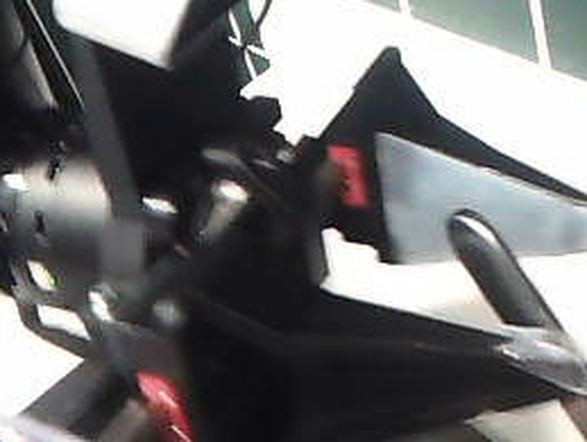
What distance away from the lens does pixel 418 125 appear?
10.60 inches

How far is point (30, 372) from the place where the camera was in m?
0.447

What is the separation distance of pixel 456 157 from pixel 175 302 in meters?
0.091

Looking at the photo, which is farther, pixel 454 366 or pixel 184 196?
pixel 184 196

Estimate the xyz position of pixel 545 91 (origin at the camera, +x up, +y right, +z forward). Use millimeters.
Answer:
(51, 99, 398)

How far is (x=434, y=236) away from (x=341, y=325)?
71mm

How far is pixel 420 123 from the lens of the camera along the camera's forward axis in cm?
27.0

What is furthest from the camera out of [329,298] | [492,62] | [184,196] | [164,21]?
[492,62]

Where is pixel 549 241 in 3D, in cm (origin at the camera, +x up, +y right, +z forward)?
(-0.5, 6.5, 25.7)

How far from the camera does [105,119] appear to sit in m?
0.233

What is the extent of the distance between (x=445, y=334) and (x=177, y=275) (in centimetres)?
5.7

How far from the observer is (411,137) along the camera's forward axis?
0.874ft

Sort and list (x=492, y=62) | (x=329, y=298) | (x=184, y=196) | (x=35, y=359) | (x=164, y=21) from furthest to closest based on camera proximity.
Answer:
(x=35, y=359)
(x=492, y=62)
(x=184, y=196)
(x=329, y=298)
(x=164, y=21)

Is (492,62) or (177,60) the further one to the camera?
(492,62)

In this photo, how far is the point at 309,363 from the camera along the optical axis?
21.8 centimetres

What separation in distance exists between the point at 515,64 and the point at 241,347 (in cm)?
23.2

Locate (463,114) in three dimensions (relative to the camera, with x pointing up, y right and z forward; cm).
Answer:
(4.6, 7.3, 43.8)

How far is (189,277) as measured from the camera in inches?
8.40

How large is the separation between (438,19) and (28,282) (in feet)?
0.735

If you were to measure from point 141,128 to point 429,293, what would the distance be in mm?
195

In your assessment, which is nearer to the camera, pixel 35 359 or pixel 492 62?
pixel 492 62

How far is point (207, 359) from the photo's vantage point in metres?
0.212

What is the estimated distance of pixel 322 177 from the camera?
27.4cm
